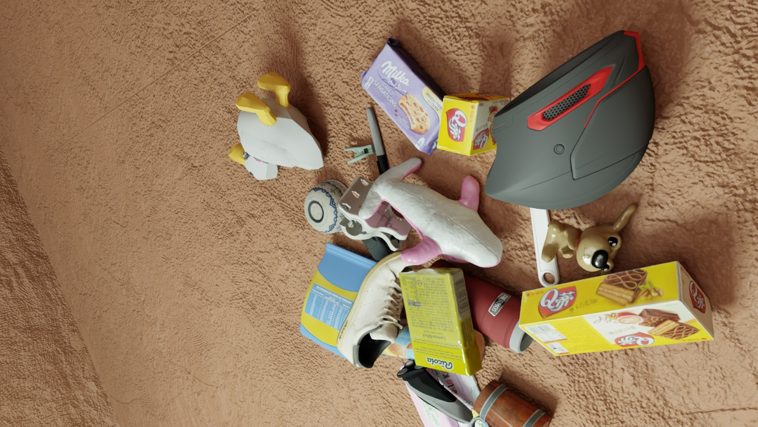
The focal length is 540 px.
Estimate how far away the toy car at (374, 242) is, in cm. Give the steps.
Opposite edges: (353, 220), (381, 259)
True size: about 9.6 cm
Size in the image = sqrt((381 - 353)^2 + (259 - 220)^2) = 48 px
Distance = focal length * true size / size in the image = 540 * 9.6 / 48 = 108.0 cm
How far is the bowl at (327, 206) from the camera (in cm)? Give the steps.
Opposite edges: (327, 180), (327, 233)
True size: about 11.2 cm
Size in the image = 233 - 180 = 53 px
Distance = focal length * true size / size in the image = 540 * 11.2 / 53 = 114.1 cm
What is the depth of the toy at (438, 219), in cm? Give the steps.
Opposite edges: (359, 210), (500, 261)
True size: about 26.1 cm
Size in the image = sqrt((500 - 359)^2 + (261 - 210)^2) = 150 px
Distance = focal length * true size / size in the image = 540 * 26.1 / 150 = 94.0 cm
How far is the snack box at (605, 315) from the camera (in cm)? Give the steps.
Opposite edges: (519, 320), (709, 300)
True size: about 27.1 cm
Size in the image = sqrt((709 - 519)^2 + (320 - 300)^2) = 191 px
Distance = focal length * true size / size in the image = 540 * 27.1 / 191 = 76.6 cm
